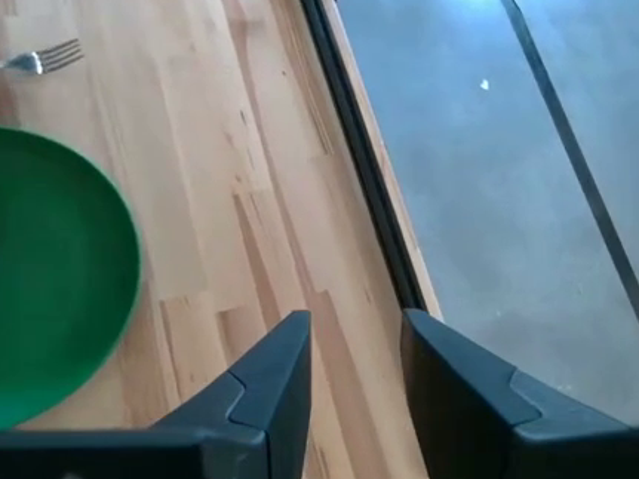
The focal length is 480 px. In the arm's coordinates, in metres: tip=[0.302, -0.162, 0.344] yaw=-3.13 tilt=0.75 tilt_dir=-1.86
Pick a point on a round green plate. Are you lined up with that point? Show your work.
Round green plate: pixel (33, 340)
Going straight down, the gripper lands at: (224, 398)
Gap right in the picture: about -0.166 m
Gap up in the picture: about 0.044 m
Picture right, in the arm's axes = (cos(yaw), sin(yaw)) = (cos(-3.13), sin(-3.13)) = (-1.000, -0.012)
Picture up, in the arm's axes = (-sin(yaw), cos(yaw)) = (0.012, -1.000)
Move = gap right * picture right + gap up * picture up = -0.166 * (-1.000, -0.012) + 0.044 * (0.012, -1.000) = (0.167, -0.042) m
New position = tip + move = (0.302, -0.162) + (0.167, -0.042) = (0.469, -0.204) m
Length of the move = sqrt(0.167^2 + (-0.042)^2) = 0.172 m
Lined up (within 0.02 m)? 0.172 >= 0.02, so no
